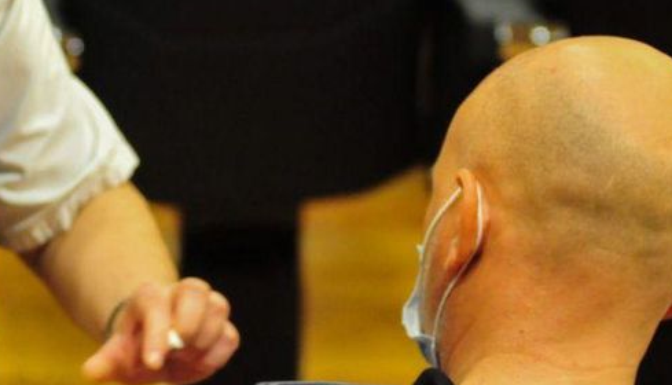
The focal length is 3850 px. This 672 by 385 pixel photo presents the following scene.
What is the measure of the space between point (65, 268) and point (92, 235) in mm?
40

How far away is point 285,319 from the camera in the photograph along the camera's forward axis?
19.5ft

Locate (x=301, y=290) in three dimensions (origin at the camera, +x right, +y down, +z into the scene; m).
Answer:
(-0.05, 0.15, 5.96)

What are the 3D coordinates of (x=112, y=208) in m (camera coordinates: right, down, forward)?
(-0.20, 0.01, 3.51)

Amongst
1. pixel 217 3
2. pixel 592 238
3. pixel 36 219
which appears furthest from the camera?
pixel 217 3

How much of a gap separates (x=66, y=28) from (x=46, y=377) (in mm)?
747

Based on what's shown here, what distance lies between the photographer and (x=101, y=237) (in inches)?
137

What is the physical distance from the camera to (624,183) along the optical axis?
2.50 metres

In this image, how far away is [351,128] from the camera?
5.63 m

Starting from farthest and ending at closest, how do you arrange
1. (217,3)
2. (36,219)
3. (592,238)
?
(217,3) → (36,219) → (592,238)

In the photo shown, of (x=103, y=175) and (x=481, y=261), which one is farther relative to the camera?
(x=103, y=175)

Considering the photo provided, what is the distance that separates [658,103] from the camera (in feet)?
8.42

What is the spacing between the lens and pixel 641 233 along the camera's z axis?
8.26 feet

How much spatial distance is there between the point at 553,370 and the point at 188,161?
3.09 metres

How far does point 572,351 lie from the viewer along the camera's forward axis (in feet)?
8.34

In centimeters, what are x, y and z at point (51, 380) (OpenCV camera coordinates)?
(-45, 30, 605)

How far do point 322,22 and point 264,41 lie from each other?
0.09 meters

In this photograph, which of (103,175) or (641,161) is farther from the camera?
(103,175)

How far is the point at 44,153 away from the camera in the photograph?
11.2 feet

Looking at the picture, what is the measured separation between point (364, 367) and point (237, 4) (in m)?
1.03

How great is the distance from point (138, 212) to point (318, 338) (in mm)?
2944

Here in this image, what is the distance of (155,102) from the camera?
553cm

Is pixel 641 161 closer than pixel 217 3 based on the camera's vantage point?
Yes
